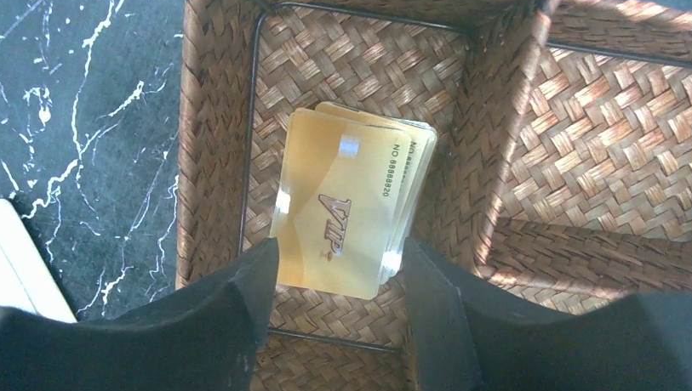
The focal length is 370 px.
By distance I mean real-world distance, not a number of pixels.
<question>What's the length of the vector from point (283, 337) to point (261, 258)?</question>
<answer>About 125 millimeters apart.</answer>
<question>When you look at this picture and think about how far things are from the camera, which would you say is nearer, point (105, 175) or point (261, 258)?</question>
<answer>It's point (261, 258).</answer>
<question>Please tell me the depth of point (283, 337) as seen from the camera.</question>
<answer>I'd estimate 229 millimeters.</answer>
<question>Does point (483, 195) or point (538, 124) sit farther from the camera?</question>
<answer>My answer is point (538, 124).</answer>
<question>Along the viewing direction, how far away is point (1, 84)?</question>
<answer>Depth: 199 millimeters.</answer>
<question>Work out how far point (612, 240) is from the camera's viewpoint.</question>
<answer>Point (612, 240) sits about 195 millimeters away.</answer>
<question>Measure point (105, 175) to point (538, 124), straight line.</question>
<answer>Around 243 millimeters.</answer>
